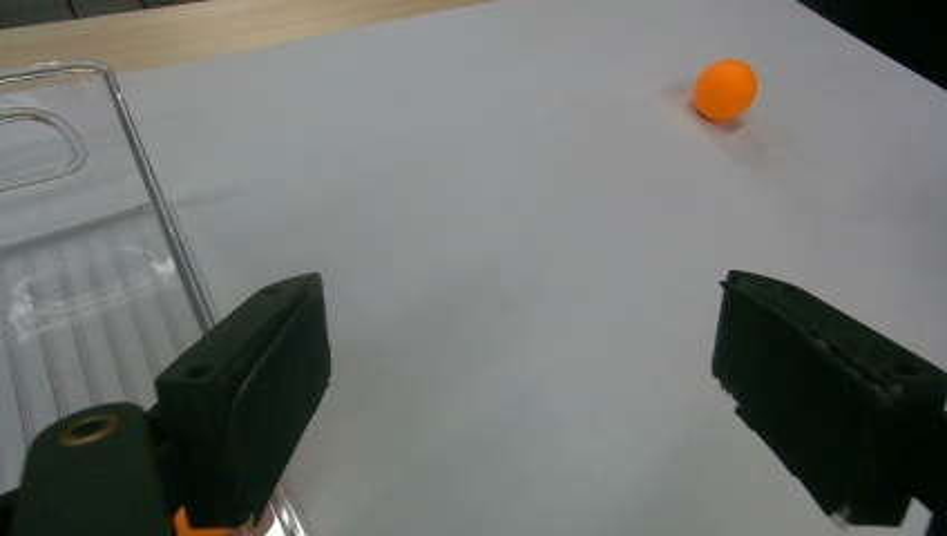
Q: The orange ball — how wide is it in reality? (in cm)
A: Around 4.0 cm.
Q: How much distance separates the camera from the orange ball? (in cm)
A: Around 32.4 cm.
